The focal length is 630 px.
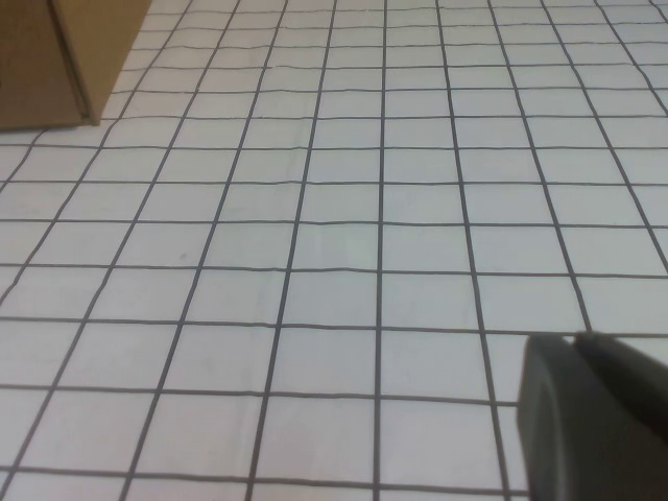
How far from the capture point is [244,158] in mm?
415

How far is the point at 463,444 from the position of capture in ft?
0.824

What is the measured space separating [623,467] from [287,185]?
0.331 meters

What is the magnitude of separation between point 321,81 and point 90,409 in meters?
0.312

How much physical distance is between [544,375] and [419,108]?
14.70 inches

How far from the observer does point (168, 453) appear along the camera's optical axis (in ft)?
0.838

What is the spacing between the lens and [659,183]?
37.1cm

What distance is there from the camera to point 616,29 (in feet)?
1.745

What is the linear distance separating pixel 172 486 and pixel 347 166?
226 mm

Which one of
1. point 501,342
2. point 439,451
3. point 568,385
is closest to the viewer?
point 568,385

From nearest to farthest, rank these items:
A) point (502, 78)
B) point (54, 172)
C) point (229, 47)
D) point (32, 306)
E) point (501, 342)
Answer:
point (501, 342) < point (32, 306) < point (54, 172) < point (502, 78) < point (229, 47)

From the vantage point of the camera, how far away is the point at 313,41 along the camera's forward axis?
1.791 feet

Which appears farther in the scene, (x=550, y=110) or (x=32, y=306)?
(x=550, y=110)

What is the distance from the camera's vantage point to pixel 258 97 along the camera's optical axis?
0.476m

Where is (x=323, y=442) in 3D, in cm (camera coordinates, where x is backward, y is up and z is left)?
(-25.5, -7.5, 0.1)

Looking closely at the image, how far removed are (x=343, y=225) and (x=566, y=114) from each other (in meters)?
0.189

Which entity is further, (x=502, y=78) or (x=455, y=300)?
(x=502, y=78)

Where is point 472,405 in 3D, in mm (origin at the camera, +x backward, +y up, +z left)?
(-264, -62, -61)

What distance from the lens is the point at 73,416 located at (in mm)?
272

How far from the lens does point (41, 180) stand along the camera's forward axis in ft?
1.337

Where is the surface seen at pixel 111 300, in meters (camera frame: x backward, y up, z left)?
(-0.323, -0.022, 0.109)

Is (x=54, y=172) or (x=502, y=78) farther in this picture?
(x=502, y=78)

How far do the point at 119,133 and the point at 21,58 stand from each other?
75 mm
